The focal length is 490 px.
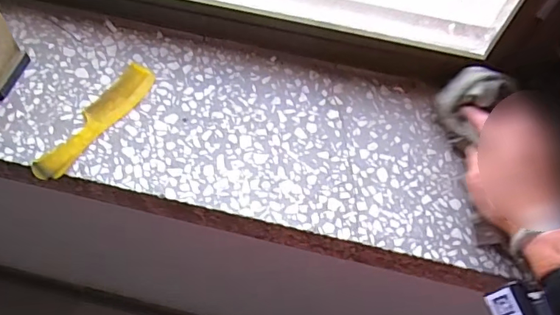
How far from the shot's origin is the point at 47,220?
1187 millimetres

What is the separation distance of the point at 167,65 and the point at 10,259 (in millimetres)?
924

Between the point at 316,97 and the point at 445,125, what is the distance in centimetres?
13.0

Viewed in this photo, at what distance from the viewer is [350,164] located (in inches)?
18.86

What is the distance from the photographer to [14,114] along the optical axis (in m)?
0.47

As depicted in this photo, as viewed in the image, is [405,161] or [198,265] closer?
[405,161]

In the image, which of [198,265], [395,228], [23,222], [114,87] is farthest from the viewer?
[198,265]

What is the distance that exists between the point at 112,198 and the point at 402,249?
0.28 meters

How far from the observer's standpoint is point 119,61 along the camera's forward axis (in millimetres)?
513

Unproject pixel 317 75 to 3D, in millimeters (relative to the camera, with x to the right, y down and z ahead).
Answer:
(40, -88, 529)

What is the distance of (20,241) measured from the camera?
46.02 inches

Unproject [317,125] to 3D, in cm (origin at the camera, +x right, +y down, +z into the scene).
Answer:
(3.8, -3.3, 49.8)

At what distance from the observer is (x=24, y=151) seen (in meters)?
0.45

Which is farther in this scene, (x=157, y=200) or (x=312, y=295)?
(x=312, y=295)

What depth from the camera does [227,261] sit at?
129.5 cm

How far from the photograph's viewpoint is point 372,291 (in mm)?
1205

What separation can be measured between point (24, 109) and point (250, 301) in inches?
37.17

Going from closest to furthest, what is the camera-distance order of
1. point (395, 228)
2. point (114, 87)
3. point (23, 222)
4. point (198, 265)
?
point (395, 228) → point (114, 87) → point (23, 222) → point (198, 265)

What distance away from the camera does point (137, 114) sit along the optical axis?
1.582ft

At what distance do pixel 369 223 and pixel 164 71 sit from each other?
26.1 cm

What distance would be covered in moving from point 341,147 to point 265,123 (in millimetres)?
79

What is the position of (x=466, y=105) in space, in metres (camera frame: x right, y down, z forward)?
(0.180, -0.051, 0.486)

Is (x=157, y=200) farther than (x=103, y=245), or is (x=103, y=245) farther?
(x=103, y=245)
